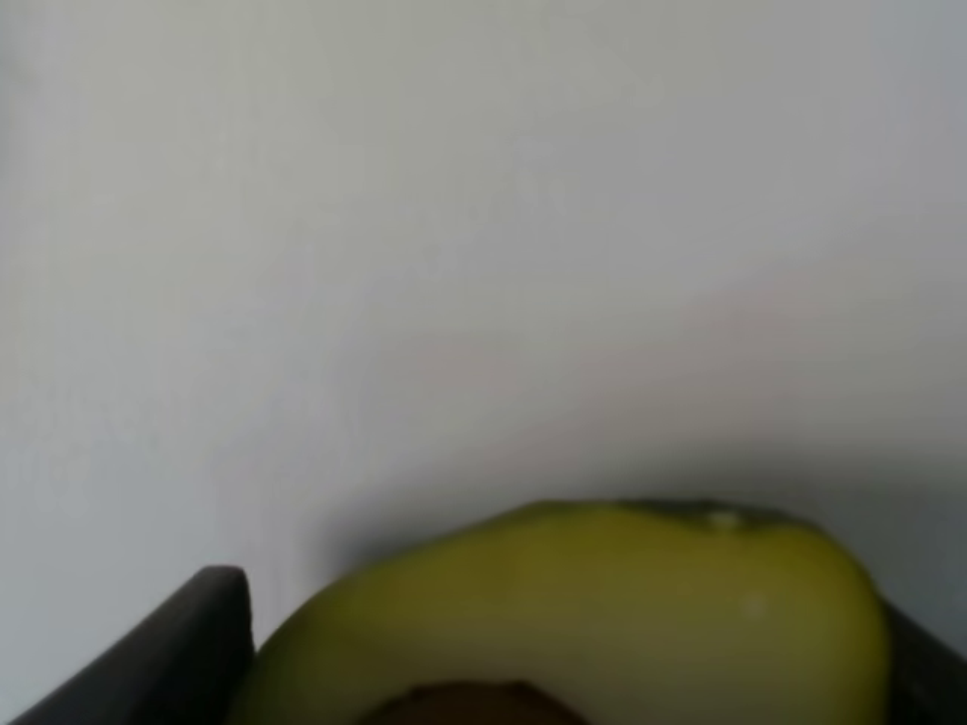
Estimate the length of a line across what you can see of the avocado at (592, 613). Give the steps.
Physical span ≈ 5.8 cm
Edge pixels: (295, 613), (883, 613)
Span in the image = 883 - 295 = 588 px
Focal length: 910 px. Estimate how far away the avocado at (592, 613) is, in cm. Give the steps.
Depth = focal length * physical span / span in the image = 910 * 5.8 / 588 = 9.0 cm
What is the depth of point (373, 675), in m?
0.088
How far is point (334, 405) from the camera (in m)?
0.120
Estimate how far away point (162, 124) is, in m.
0.110
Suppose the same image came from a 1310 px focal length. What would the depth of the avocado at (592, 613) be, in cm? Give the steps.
Depth = focal length * physical span / span in the image = 1310 * 5.8 / 588 = 12.9 cm
